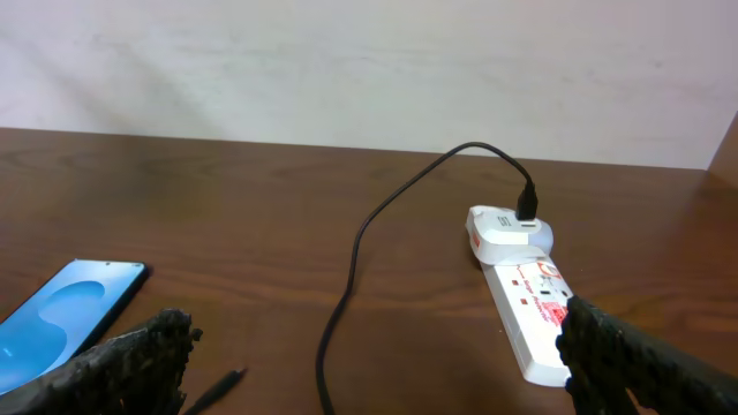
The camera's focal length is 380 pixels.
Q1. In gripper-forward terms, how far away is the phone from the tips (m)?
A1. 0.145 m.

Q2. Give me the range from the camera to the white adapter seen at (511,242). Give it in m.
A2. 0.340 m.

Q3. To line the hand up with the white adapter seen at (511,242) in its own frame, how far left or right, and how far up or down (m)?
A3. Right 0.131 m; down 0.100 m.

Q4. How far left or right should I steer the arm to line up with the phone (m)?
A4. Left 0.229 m.

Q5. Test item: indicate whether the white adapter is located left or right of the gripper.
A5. Right.

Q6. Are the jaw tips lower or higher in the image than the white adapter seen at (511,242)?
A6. Lower.

